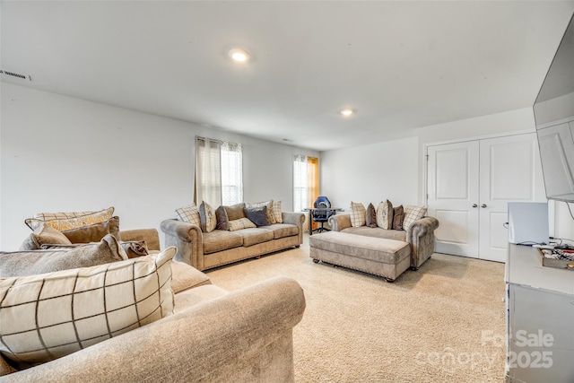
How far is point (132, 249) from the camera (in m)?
1.146
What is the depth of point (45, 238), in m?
1.119
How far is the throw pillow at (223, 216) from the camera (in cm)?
367.8
